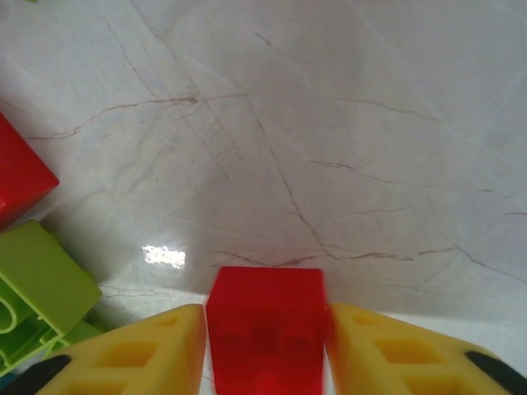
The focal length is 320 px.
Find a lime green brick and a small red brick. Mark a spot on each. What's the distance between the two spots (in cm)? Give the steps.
Lime green brick: at (36, 284), depth ≈ 8.6 cm
Small red brick: at (266, 326), depth ≈ 8.2 cm
Difference in the image plane ≈ 6.2 cm
Depth difference = 8.6 - 8.2 = 0.4 cm
Total distance = sqrt(difference in the image plane^2 + depth difference^2) = sqrt(6.2^2 + 0.4^2) = 6.2 cm
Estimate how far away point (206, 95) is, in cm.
8.4
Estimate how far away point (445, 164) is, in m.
0.083
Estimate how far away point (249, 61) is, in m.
0.080
